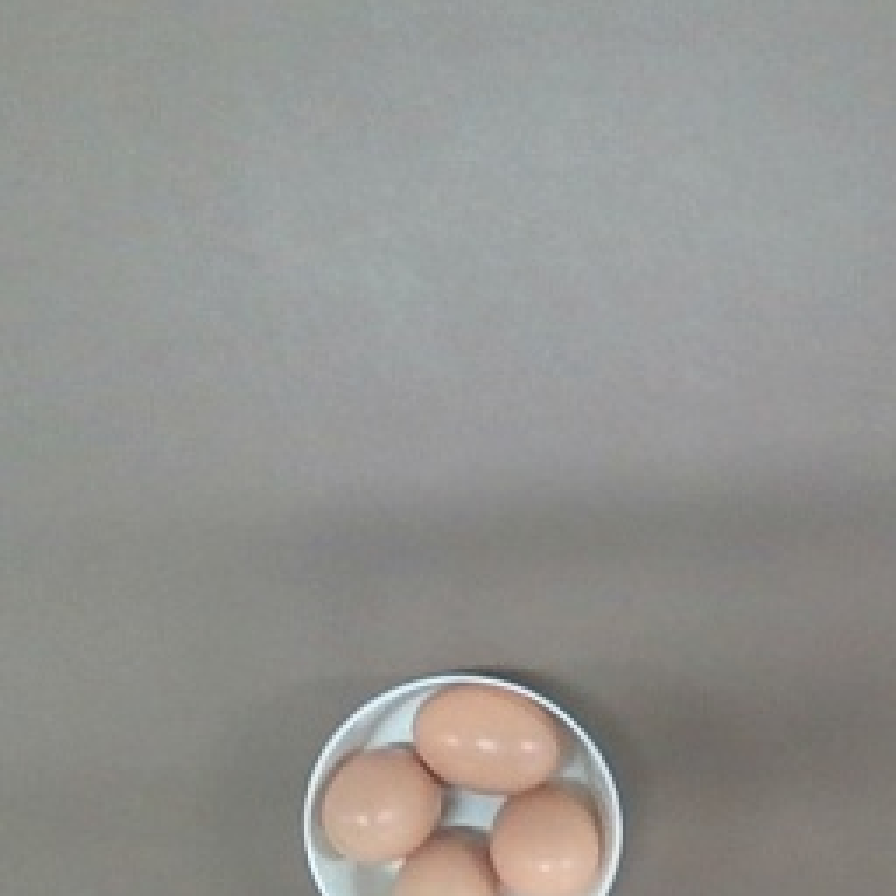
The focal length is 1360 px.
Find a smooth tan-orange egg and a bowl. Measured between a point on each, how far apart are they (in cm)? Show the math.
Smooth tan-orange egg: at (544, 845), depth ≈ 50.8 cm
Bowl: at (358, 890), depth ≈ 52.7 cm
Difference across the image ≈ 7.6 cm
Depth difference = 52.7 − 50.8 = 1.9 cm
Straight-line distance = √(difference across the image² + depth difference²) = √(7.6² + 1.9²) = 7.8 cm
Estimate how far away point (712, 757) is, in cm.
55.4
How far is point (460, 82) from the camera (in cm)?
50.5
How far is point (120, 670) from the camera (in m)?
0.545
